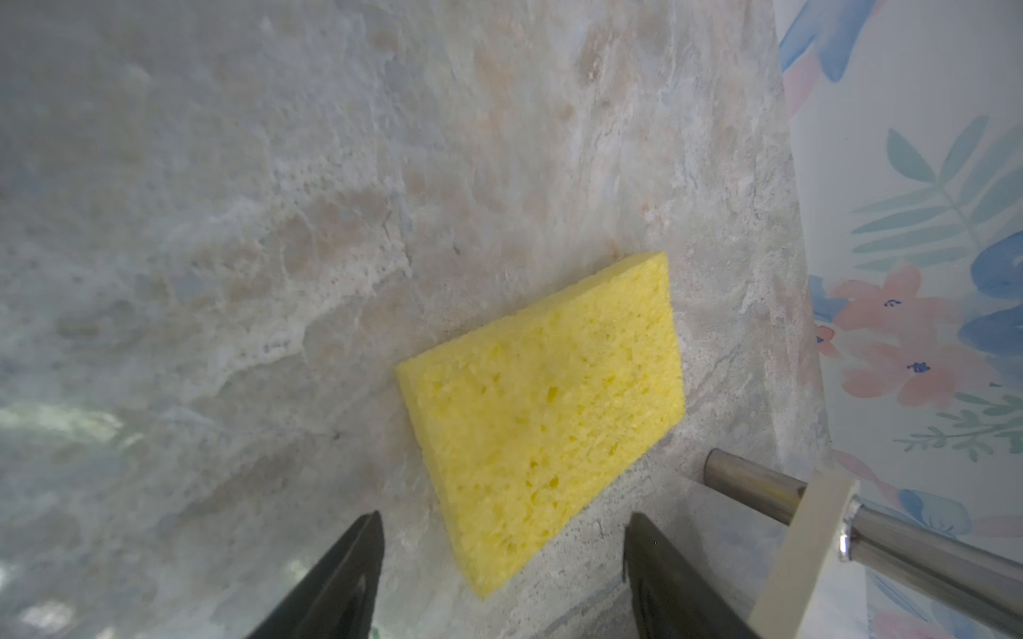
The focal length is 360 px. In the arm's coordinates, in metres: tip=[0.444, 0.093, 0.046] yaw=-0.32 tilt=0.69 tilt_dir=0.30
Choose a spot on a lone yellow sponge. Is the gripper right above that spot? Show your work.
Lone yellow sponge: at (542, 409)
Going straight down, the gripper lands at: (463, 500)
Gap right in the image ≈ 0.031 m
Gap up in the image ≈ 0.021 m
Image right, in the arm's axes = (cos(yaw), sin(yaw)) = (cos(-0.32), sin(-0.32)) = (0.949, -0.315)
Image up, in the arm's axes = (-sin(yaw), cos(yaw)) = (0.315, 0.949)
Move = gap right · image right + gap up · image up = 0.031 · (0.949, -0.315) + 0.021 · (0.315, 0.949) = (0.036, 0.010) m
Target = tip + move = (0.444, 0.093) + (0.036, 0.010) = (0.480, 0.103) m
Length of the move = √(0.036² + 0.010²) = 0.037 m
Lined up (within 0.02 m)? 0.037 ≥ 0.02, so no
